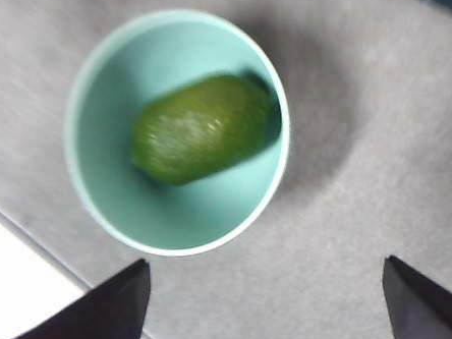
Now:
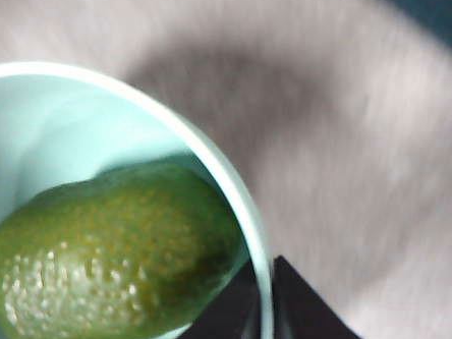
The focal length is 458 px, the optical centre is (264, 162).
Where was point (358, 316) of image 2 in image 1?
[354, 151]
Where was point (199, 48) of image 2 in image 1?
[242, 3]
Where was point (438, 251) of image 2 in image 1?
[397, 100]
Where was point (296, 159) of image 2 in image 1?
[306, 59]
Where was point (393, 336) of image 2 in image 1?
[377, 160]
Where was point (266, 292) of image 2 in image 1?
moved
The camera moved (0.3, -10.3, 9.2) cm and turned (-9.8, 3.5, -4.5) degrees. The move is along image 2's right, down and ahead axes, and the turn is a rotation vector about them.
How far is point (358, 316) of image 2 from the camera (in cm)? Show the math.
Same point in image 1: (354, 151)
Lens distortion: small
Without the rotation = (354, 151) rotated by (9.8, -3.5, 4.5) degrees = (330, 78)
Shift in y = 78 - 316 = -238 px
Pixels from centre = 78 - 162 = -84 px
Depth = (focal length * move down - pixels from centre * move ahead) / shift = (458 * (-10.3) - (-84) * 9.2) / (-238) = (-4717.4 - (-772.8)) / (-238) = -3944.6 / (-238) = 16.6 cm
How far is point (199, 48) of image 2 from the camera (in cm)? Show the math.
Same point in image 1: (242, 3)
Lens distortion: small
Without the rotation = (242, 3) rotated by (9.8, -3.5, 4.5) degrees = (228, -95)
Shift in y = -95 - 48 = -143 px
Pixels from centre = -95 - 162 = -257 px
Depth = (focal length * move down - pixels from centre * move ahead) / shift = (458 * (-10.3) - (-257) * 9.2) / (-143) = (-4717.4 - (-2364.4)) / (-143) = -2353 / (-143) = 16.5 cm
